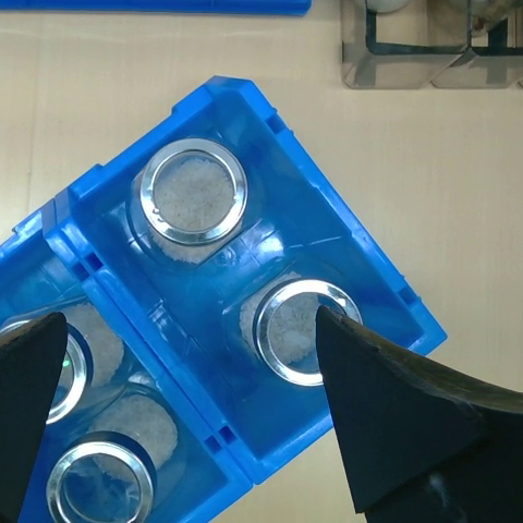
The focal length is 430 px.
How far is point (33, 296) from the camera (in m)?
0.372
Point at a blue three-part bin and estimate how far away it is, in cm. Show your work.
Position in the image: (192, 256)
Opposite edges: (35, 212), (248, 489)
Apparent span = √((248 - 35)² + (489 - 212)²) = 349 px
True span ≈ 24.1 cm
Depth = focal length × true span / apparent span = 430 × 24.1 / 349 = 29.7 cm
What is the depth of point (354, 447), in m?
0.107
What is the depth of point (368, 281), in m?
0.287
